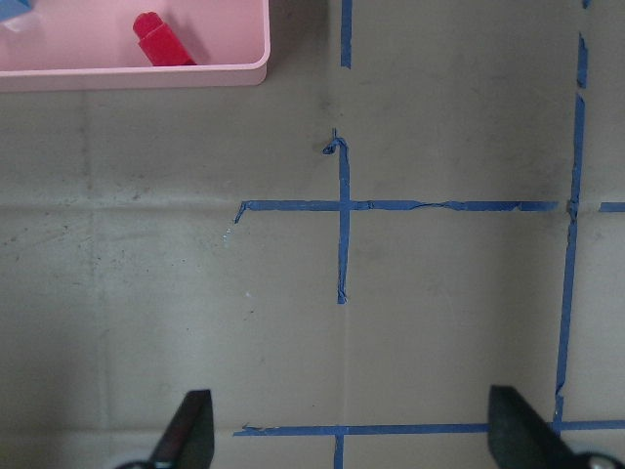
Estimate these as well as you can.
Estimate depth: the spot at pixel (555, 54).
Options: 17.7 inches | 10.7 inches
17.7 inches
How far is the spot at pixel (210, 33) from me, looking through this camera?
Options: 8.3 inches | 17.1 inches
17.1 inches
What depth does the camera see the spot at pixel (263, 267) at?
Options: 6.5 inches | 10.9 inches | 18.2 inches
18.2 inches
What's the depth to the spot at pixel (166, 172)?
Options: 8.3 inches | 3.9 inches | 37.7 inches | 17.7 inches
17.7 inches
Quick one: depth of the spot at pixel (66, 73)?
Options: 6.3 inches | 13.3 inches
13.3 inches
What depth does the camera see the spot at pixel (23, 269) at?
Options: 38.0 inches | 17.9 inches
17.9 inches
